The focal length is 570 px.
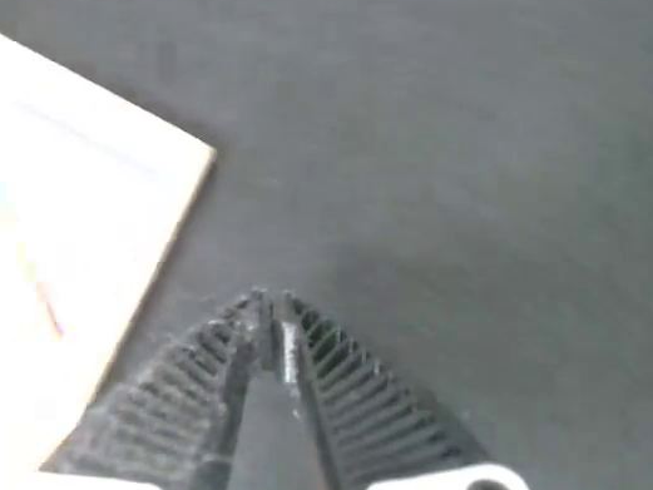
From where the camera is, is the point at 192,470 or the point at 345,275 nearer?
the point at 192,470

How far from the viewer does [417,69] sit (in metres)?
0.138

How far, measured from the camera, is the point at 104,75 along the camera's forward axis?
0.134 meters

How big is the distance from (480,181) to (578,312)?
1.76 inches

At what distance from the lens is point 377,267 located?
0.148 meters

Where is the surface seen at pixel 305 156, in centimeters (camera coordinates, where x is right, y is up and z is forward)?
(-0.5, 2.2, 14.1)

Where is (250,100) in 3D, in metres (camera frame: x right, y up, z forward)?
(-0.019, 0.035, 0.137)

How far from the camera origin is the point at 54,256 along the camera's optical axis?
0.140 m

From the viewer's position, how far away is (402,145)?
142 millimetres

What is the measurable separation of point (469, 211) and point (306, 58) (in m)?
0.056

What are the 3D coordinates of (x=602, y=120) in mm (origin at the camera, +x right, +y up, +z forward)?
(68, 31, 143)

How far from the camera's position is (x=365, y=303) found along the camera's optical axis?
0.149 m

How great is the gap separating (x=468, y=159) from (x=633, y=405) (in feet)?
0.273

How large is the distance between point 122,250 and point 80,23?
5.4cm

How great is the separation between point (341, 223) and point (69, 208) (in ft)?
0.219

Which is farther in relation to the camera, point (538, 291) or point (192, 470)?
point (538, 291)

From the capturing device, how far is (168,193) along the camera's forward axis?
0.451 ft

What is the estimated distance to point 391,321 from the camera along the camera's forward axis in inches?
5.94

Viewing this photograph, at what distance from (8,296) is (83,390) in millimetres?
31

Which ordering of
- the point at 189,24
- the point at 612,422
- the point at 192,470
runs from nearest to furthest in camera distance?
1. the point at 192,470
2. the point at 189,24
3. the point at 612,422

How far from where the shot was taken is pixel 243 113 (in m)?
0.138

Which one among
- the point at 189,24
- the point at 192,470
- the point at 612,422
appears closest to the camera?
the point at 192,470

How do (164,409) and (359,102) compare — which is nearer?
(164,409)
